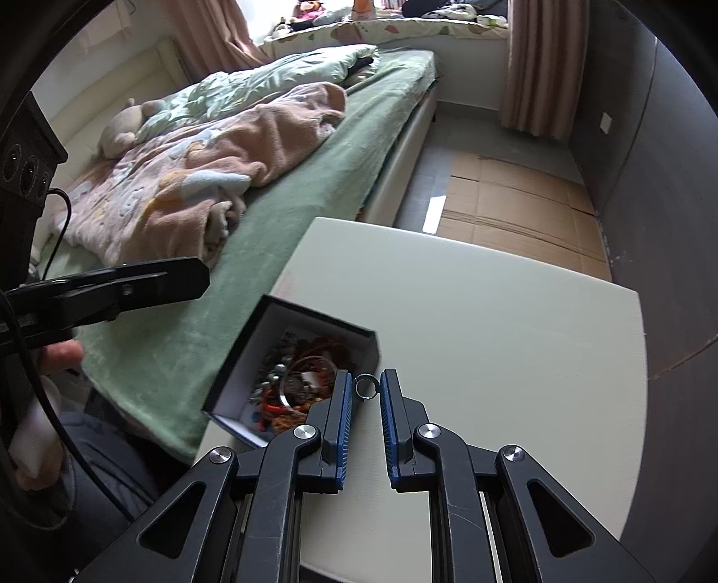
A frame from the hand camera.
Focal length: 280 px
<question>I want to know how far the jewelry near (296, 381) is from point (568, 431). I need it in metres.</question>
<answer>It comes to 0.25 meters.</answer>
<question>Determine the distance from point (571, 184) to point (311, 172). I need it in metres.</question>
<answer>approx 1.25 meters</answer>
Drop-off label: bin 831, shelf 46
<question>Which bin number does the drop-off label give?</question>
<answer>The label gives bin 831.</answer>
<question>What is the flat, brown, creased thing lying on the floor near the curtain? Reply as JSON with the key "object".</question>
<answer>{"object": "cardboard"}</answer>
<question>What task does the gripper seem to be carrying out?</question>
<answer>Handling a small ring from or into a box</answer>
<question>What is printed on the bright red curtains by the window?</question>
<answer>The curtains aren't bright red; they're a dull pinkish brown.</answer>
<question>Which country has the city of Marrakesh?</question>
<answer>Marrakesh is in Morocco.</answer>
